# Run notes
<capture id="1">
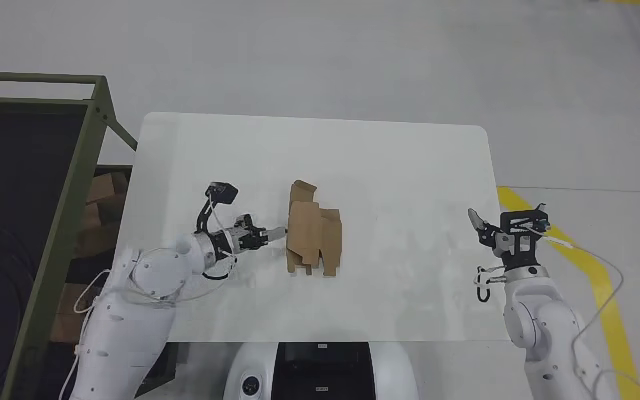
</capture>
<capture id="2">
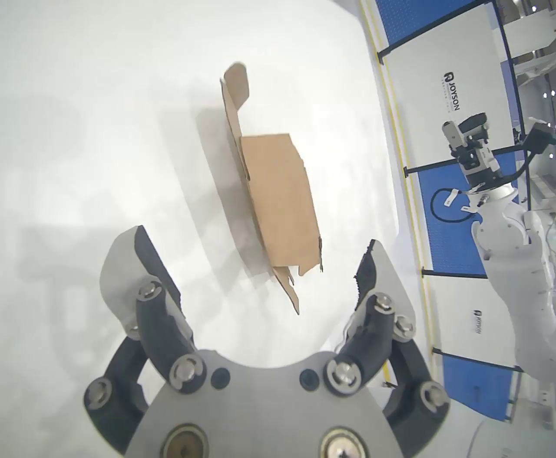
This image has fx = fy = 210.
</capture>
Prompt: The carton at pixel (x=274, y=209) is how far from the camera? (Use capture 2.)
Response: 19.2cm.

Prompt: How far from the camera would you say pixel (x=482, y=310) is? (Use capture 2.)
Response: Around 246.3cm.

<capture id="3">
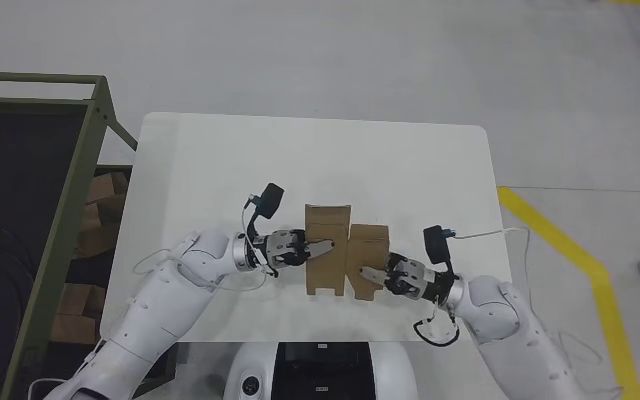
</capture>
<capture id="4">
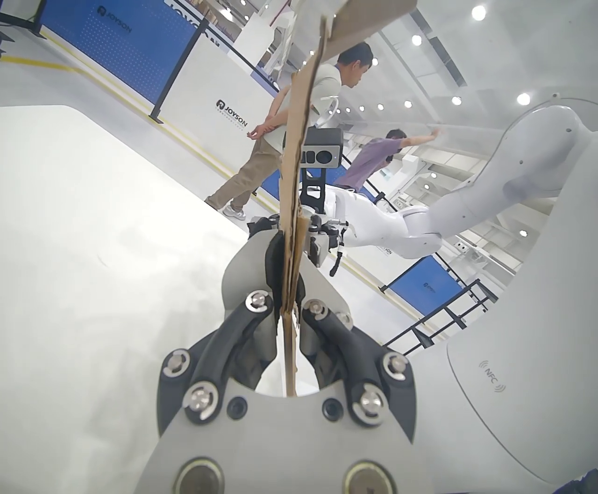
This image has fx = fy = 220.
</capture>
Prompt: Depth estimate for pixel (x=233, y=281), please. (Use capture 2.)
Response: It's roughly 22.4cm from the lens.

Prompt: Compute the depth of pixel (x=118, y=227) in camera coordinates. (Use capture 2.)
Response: 15.5cm, roughly.

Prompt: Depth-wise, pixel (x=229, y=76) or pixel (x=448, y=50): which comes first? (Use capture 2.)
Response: The closer one is pixel (x=229, y=76).

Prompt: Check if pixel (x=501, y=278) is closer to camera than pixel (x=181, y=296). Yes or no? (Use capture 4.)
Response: No.

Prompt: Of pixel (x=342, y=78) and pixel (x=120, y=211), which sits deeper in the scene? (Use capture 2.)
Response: Pixel (x=342, y=78) is farther.

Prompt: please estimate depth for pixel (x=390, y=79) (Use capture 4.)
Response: 492.8cm.

